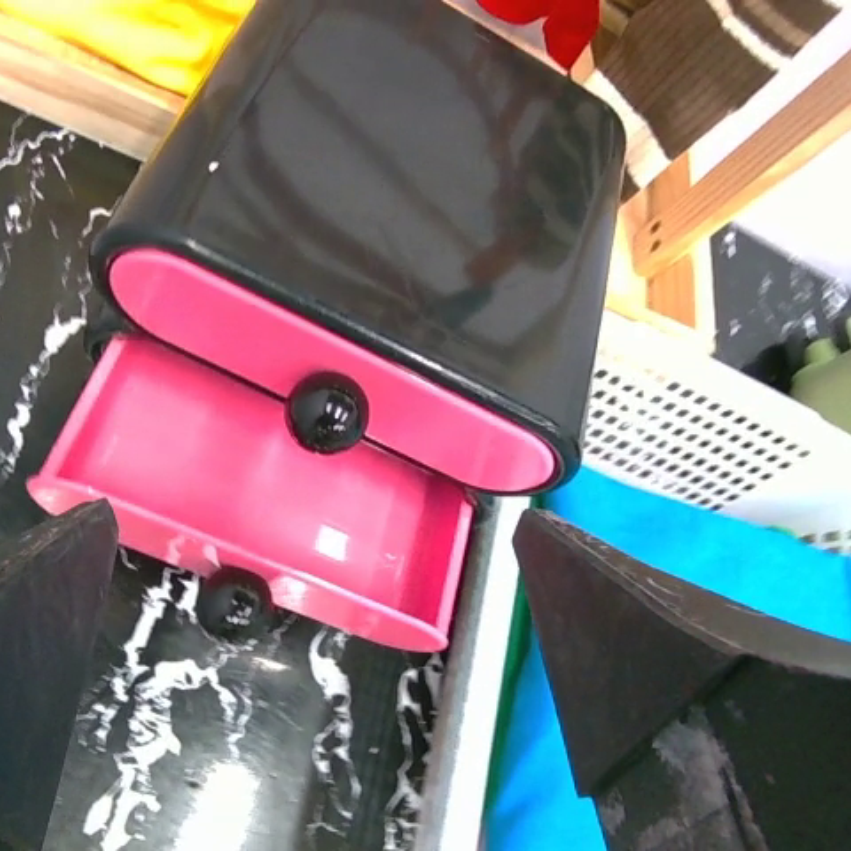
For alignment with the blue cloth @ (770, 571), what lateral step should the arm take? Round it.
24 cm to the right.
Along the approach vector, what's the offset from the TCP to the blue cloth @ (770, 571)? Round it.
Roughly 10 cm.
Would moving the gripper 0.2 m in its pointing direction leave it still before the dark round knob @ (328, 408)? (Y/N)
N.
